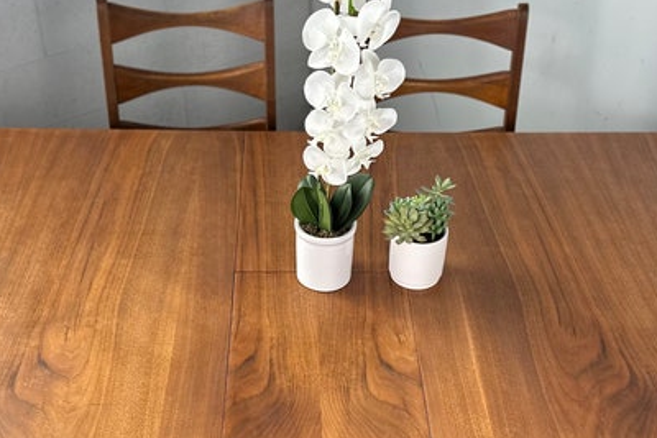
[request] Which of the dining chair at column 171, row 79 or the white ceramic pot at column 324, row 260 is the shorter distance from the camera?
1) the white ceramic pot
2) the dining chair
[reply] 1) the white ceramic pot
